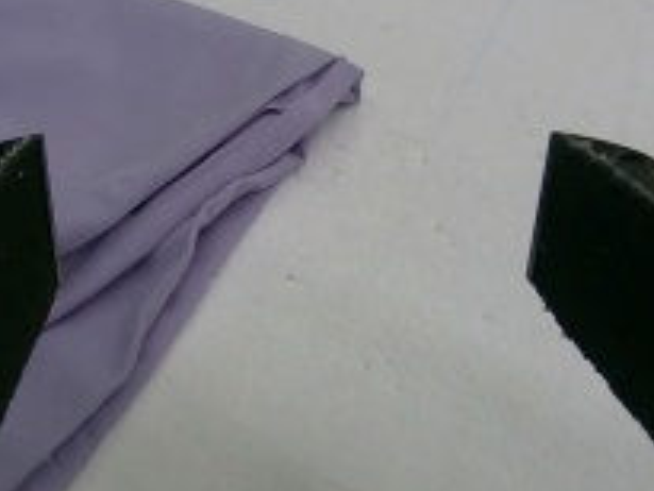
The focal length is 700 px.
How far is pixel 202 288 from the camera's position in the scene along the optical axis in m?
0.189

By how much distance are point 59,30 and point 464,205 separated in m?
0.153

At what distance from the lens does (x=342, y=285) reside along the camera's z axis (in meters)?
0.194

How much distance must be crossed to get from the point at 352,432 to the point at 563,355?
6.0 cm

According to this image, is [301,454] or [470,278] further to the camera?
[470,278]

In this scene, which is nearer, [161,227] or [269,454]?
[269,454]

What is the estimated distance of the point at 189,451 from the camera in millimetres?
160

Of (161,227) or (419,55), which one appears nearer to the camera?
(161,227)

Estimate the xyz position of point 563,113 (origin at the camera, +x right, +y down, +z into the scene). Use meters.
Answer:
(0.080, -0.046, 0.249)

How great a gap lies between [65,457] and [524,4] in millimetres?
246

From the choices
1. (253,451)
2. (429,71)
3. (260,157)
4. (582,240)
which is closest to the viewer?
(582,240)

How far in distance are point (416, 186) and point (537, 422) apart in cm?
8.0

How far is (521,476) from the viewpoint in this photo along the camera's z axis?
165 mm

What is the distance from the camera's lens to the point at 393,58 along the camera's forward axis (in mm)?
262

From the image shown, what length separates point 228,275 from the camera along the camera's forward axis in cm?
19.3

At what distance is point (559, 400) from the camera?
0.179 metres

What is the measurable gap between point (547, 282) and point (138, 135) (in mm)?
136

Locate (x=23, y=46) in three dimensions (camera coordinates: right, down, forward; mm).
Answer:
(-107, -71, 232)

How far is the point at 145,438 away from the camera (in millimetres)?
161

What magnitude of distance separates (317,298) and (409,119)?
3.22 inches

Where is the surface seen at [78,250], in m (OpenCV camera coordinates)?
(-0.067, 0.001, 0.181)

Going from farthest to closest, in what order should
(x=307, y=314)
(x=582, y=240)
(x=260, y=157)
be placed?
(x=260, y=157)
(x=307, y=314)
(x=582, y=240)

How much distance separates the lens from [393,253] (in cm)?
20.3
